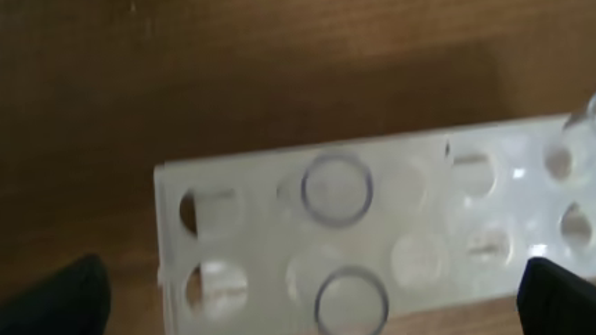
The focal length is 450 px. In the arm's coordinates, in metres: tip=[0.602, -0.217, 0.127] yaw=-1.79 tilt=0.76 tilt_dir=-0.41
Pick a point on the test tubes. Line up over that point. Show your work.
Test tubes: at (338, 187)
Going straight down, the gripper lands at: (296, 273)
Gap right in the picture ≈ 0.012 m
Gap up in the picture ≈ 0.026 m
Picture right, in the arm's axes = (cos(yaw), sin(yaw)) = (cos(-1.79), sin(-1.79)) = (-0.217, -0.976)
Picture up, in the arm's axes = (-sin(yaw), cos(yaw)) = (0.976, -0.217)
Move = gap right × picture right + gap up × picture up = 0.012 × (-0.217, -0.976) + 0.026 × (0.976, -0.217) = (0.023, -0.017) m
Goal = tip + move = (0.602, -0.217) + (0.023, -0.017) = (0.625, -0.234) m
Length of the move = √(0.023² + (-0.017)²) = 0.029 m
Lined up before the move (within 0.02 m)? 0.029 ≥ 0.02, so no
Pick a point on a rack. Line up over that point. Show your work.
Rack: at (416, 236)
Going straight down, the gripper lands at: (296, 273)
Gap right in the picture ≈ 0.037 m
Gap up in the picture ≈ 0.012 m
Picture right, in the arm's axes = (cos(yaw), sin(yaw)) = (cos(-1.79), sin(-1.79)) = (-0.217, -0.976)
Picture up, in the arm's axes = (-sin(yaw), cos(yaw)) = (0.976, -0.217)
Move = gap right × picture right + gap up × picture up = 0.037 × (-0.217, -0.976) + 0.012 × (0.976, -0.217) = (0.004, -0.039) m
Goal = tip + move = (0.602, -0.217) + (0.004, -0.039) = (0.606, -0.256) m
Length of the move = √(0.004² + (-0.039)²) = 0.039 m
Lined up before the move (within 0.02 m)? 0.039 ≥ 0.02, so no
